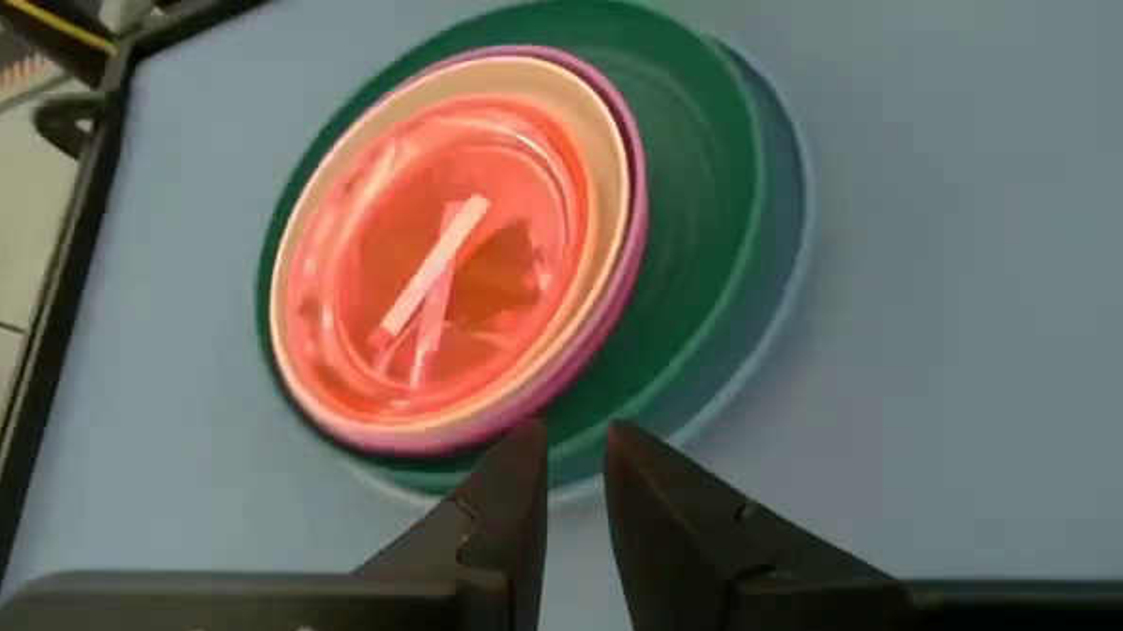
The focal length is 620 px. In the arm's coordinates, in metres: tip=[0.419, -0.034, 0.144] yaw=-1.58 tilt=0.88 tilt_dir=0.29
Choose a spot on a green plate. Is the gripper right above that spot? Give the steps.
Green plate: at (675, 77)
Going straight down, the gripper lands at: (681, 566)
Error right in the image ≈ 0.028 m
Error up in the image ≈ 0.197 m
Image right, in the arm's axes = (cos(yaw), sin(yaw)) = (cos(-1.58), sin(-1.58)) = (-0.009, -1.000)
Image up, in the arm's axes = (-sin(yaw), cos(yaw)) = (1.000, -0.009)
Move = error right × image right + error up × image up = 0.028 × (-0.009, -1.000) + 0.197 × (1.000, -0.009) = (0.197, -0.030) m
Target = tip + move = (0.419, -0.034) + (0.197, -0.030) = (0.616, -0.064) m
Distance to move = √(0.197² + (-0.030)²) = 0.199 m
Lined up (within 0.02 m)? 0.199 ≥ 0.02, so no
